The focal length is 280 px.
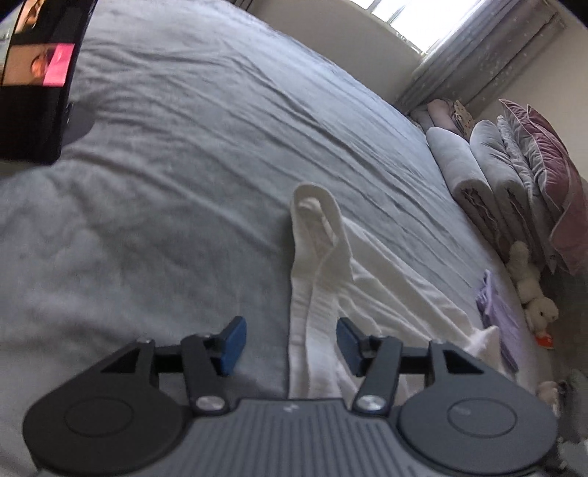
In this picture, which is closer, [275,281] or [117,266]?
[117,266]

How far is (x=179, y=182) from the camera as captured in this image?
20.1 cm

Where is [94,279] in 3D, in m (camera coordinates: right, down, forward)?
(-0.112, 0.012, 0.127)

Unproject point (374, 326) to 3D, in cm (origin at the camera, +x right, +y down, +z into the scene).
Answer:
(7.3, 6.0, 22.6)

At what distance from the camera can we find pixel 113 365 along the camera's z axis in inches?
2.91

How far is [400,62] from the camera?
70.55 inches

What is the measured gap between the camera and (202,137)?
0.818ft

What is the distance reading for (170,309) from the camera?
0.147 m

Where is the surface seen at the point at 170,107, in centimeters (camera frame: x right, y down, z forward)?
(-13.4, -16.7, 25.1)

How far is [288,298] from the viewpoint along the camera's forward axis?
7.97 inches

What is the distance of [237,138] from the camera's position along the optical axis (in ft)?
0.935

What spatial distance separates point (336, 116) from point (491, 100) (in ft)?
7.865

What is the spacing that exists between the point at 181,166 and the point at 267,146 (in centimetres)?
12.7

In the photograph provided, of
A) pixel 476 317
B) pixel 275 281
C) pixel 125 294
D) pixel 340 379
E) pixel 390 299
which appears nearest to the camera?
pixel 125 294

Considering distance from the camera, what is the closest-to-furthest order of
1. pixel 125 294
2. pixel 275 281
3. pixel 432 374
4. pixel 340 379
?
1. pixel 432 374
2. pixel 125 294
3. pixel 340 379
4. pixel 275 281

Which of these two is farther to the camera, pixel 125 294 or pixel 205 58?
pixel 205 58

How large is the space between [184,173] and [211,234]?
6.4cm

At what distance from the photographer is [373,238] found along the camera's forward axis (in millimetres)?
303

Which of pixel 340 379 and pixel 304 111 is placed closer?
pixel 340 379

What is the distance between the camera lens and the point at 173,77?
0.950 feet

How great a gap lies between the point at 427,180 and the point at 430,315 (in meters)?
0.516

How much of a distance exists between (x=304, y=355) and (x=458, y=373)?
4.61 inches

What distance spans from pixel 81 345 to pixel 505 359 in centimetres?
61.4
